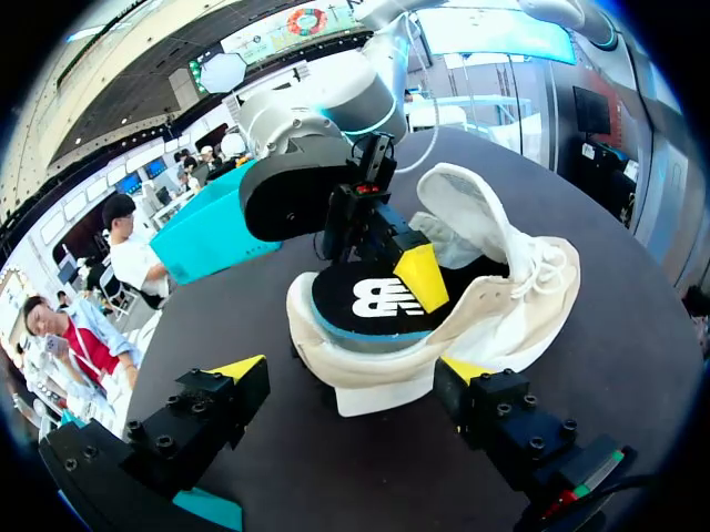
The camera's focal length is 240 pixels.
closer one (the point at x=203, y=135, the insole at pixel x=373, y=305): The insole at pixel x=373, y=305
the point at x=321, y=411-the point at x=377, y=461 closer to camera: The point at x=377, y=461
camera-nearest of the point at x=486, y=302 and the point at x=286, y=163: The point at x=486, y=302
